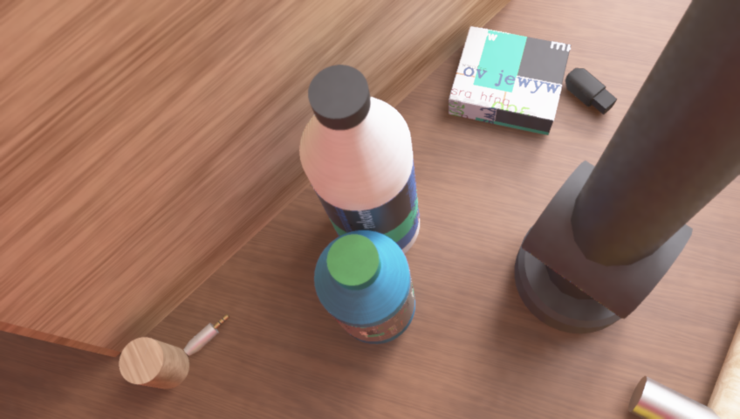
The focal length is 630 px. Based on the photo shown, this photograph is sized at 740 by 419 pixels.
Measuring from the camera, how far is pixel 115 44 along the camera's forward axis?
276 mm

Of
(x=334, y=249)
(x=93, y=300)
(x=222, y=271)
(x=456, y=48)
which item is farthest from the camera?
(x=456, y=48)

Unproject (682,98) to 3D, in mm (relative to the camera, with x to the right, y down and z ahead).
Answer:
(107, -38, 216)

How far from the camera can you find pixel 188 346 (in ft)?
1.557

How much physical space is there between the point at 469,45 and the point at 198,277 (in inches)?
11.22

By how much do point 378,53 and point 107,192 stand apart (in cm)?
21.0

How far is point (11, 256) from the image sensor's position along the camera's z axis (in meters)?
0.321

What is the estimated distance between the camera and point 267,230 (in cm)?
51.0

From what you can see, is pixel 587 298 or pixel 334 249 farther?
pixel 587 298

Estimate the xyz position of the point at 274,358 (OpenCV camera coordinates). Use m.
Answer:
(-0.072, 0.112, 0.474)

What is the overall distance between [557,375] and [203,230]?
271 millimetres

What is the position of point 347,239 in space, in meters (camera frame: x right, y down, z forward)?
(-0.013, 0.017, 0.362)

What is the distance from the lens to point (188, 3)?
290 millimetres

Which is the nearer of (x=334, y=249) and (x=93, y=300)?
(x=334, y=249)

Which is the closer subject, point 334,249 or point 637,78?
point 334,249

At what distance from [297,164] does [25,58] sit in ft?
0.802

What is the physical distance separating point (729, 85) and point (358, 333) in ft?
0.933

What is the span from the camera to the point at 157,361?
0.435 metres

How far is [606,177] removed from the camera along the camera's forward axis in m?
0.294

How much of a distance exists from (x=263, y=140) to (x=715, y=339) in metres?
0.344

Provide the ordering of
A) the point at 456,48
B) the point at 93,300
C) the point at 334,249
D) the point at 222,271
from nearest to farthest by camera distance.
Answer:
the point at 334,249 → the point at 93,300 → the point at 222,271 → the point at 456,48

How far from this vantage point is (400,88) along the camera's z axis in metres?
0.517

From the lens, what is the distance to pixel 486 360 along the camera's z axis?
45.7cm
